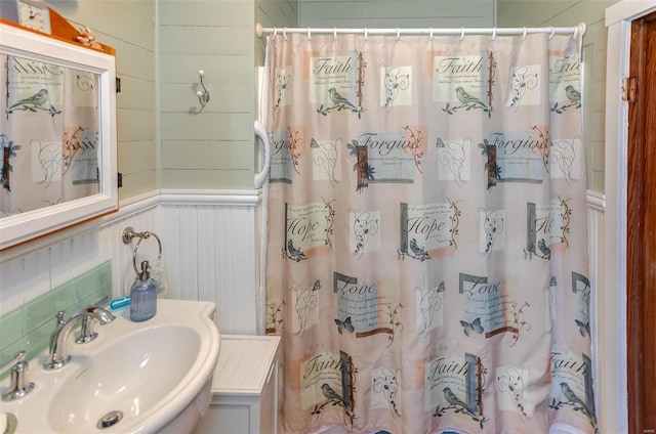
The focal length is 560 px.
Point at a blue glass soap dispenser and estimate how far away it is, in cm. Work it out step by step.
Position in the image: (144, 296)
Edge pixels: (140, 320), (147, 261)
Size in the image = √((147 - 140)² + (320 - 261)²) = 59 px
Physical size ≈ 18.9 cm
Distance = focal length · physical size / size in the image = 560 · 18.9 / 59 = 179.4 cm
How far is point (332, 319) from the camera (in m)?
2.297
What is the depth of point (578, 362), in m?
2.222
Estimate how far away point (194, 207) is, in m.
2.182
